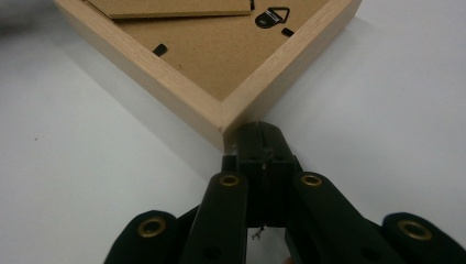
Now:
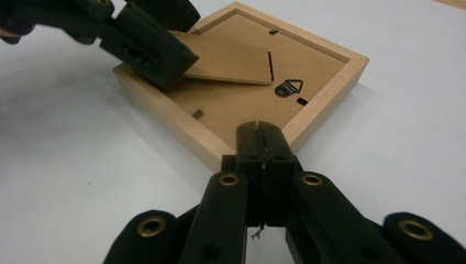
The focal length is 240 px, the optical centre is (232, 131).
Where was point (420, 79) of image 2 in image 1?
[427, 11]
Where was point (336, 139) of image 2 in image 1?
[328, 81]
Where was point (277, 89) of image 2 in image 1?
[258, 19]
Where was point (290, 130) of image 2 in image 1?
[272, 65]
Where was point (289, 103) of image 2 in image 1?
[272, 35]
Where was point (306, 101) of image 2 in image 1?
[292, 32]
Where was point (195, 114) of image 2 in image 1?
[156, 50]
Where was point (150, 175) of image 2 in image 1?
[109, 128]
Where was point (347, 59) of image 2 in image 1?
out of view
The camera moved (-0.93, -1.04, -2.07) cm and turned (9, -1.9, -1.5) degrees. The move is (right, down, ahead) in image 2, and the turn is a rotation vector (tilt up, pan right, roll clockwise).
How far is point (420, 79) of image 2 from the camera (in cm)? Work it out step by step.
Same point in image 1: (427, 11)
Lens distortion: small
Without the rotation = (427, 11) rotated by (-9, 1.9, 1.5) degrees = (430, 57)
Disparity in y = 57 - 79 = -22 px
Pixels from centre = 57 - 131 = -74 px
Depth = (focal length · move down - pixels from centre · move ahead) / disparity = (240 · (-1.04) - (-74) · (-2.07)) / (-22) = (-249.6 - 153.18) / (-22) = -402.78 / (-22) = 18.3 cm
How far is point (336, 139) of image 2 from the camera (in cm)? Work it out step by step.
Same point in image 1: (328, 81)
Lens distortion: small
Without the rotation = (328, 81) rotated by (-9, 1.9, 1.5) degrees = (336, 122)
Disparity in y = 122 - 139 = -17 px
Pixels from centre = 122 - 131 = -9 px
Depth = (focal length · move down - pixels from centre · move ahead) / disparity = (240 · (-1.04) - (-9) · (-2.07)) / (-17) = (-249.6 - 18.63) / (-17) = -268.23 / (-17) = 15.8 cm
